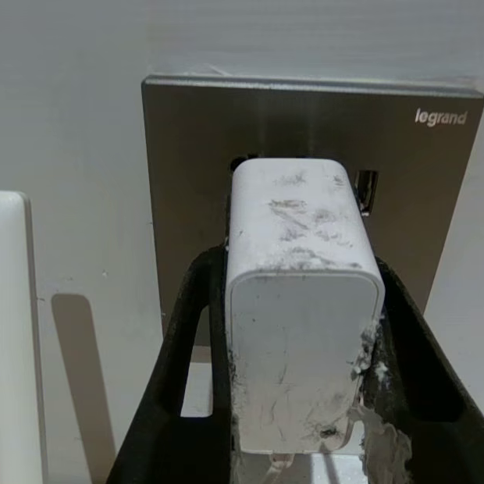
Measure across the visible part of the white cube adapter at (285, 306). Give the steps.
Physical size ≈ 2.9 cm
Edge pixels: (225, 306), (382, 306)
Size in pixels = 382 - 225 = 157 px
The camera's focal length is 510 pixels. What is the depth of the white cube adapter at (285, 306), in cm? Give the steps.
Depth = focal length × physical size / size in pixels = 510 × 2.9 / 157 = 9.4 cm
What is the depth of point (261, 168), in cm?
11.7
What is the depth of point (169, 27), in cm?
12.9
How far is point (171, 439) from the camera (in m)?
0.075
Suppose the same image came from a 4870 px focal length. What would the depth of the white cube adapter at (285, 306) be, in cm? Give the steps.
Depth = focal length × physical size / size in pixels = 4870 × 2.9 / 157 = 90.0 cm
